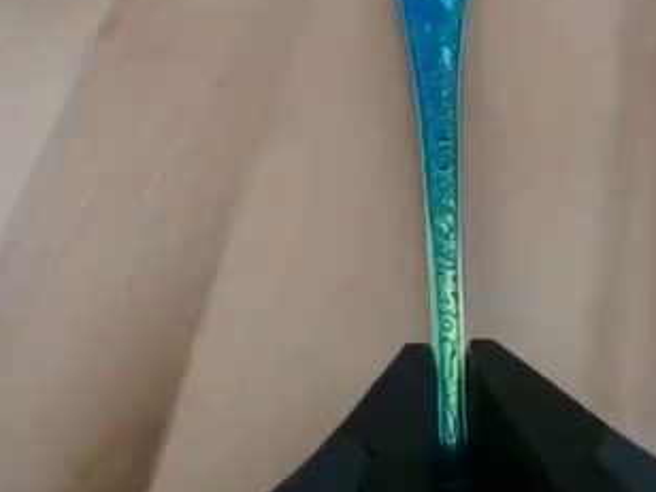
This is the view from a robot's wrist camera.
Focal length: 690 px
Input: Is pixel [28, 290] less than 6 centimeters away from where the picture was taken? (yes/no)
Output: no
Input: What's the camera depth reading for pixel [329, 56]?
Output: 14.6 centimeters
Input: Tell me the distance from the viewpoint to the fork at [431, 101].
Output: 12.9 centimeters
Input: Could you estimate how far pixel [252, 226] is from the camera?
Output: 12.9 centimeters
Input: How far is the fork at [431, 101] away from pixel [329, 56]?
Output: 2.9 centimeters
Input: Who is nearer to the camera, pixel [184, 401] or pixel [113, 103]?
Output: pixel [184, 401]
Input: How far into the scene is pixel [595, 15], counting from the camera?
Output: 13.8 centimeters
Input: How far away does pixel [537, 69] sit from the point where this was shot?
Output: 13.4 centimeters
